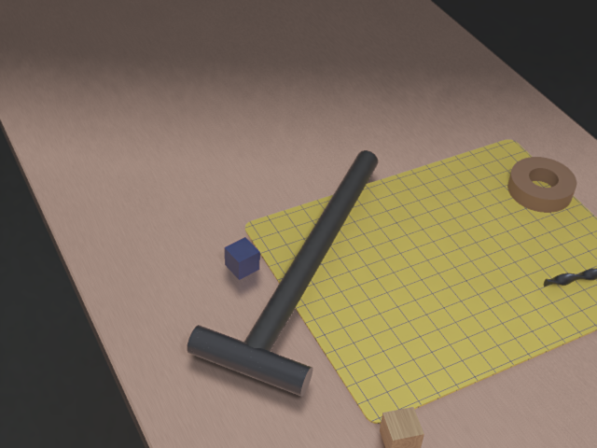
quick q: point (391,447) under 300 mm from the cam?
=> no
Okay, point (542,166) versus the cube at (401,428): which one's closer to the camera? Reply in plain English.
=> That's the cube at (401,428).
Is distance camera to point (275,320) smaller than 1000 mm?
=> yes
